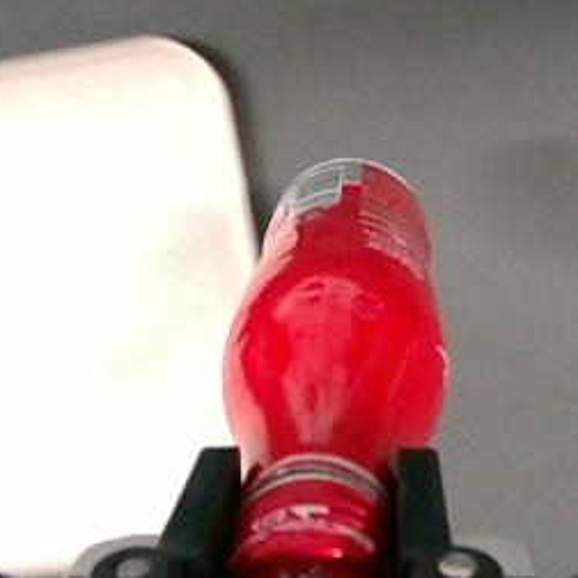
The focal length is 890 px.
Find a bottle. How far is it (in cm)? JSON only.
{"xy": [333, 333], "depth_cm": 17.3}
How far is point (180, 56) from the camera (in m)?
0.418
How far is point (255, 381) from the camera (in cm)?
16.8
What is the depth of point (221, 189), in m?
0.429
